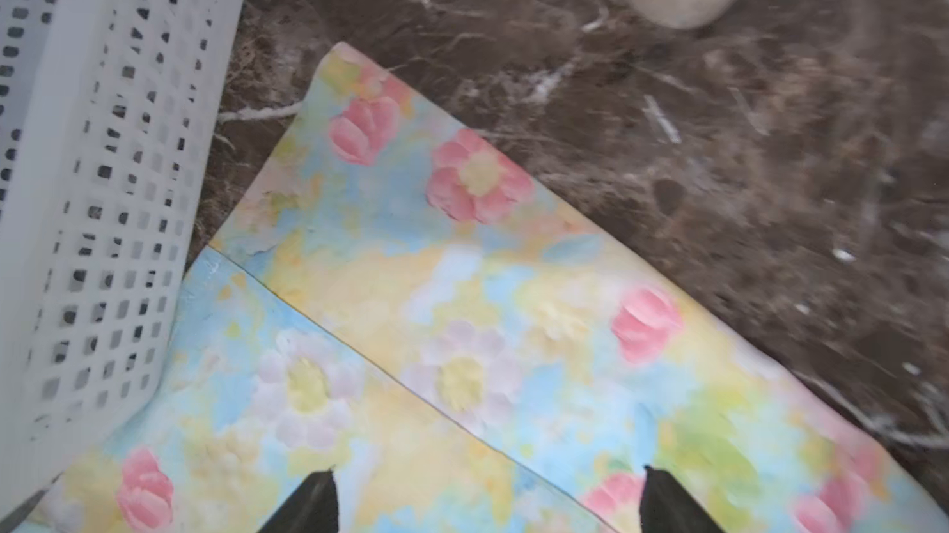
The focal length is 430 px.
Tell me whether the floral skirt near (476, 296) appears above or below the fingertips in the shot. Above.
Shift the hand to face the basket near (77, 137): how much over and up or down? Left 12.6 cm / up 5.8 cm.
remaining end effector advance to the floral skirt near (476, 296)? About 11.2 cm.
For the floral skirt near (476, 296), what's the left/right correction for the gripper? Left 0.5 cm.
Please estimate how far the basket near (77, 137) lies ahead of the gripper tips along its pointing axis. About 7.1 cm.
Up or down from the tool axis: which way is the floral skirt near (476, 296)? Down.
